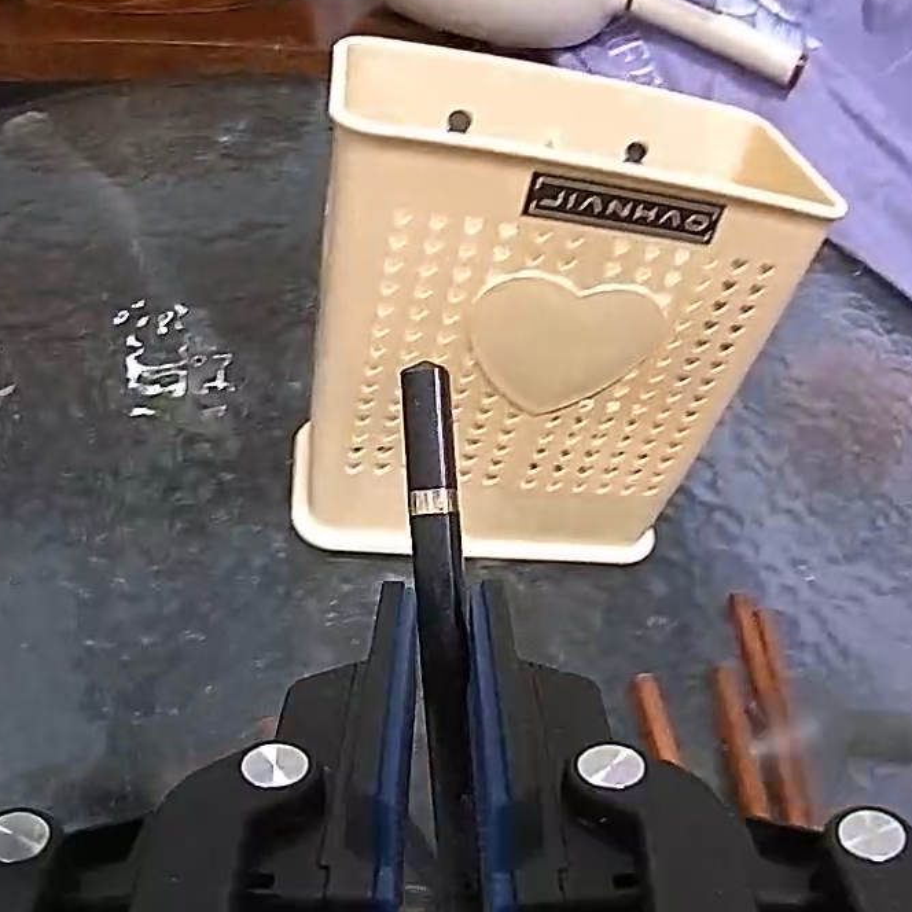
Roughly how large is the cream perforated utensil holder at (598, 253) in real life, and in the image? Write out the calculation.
True span ≈ 16.7 cm
Edges: (547, 558), (594, 76)
Span in the image = √((594 - 547)² + (558 - 76)²) = 484 px
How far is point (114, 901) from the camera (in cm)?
6.1
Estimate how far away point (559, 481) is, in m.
0.28
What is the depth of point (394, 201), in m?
0.20
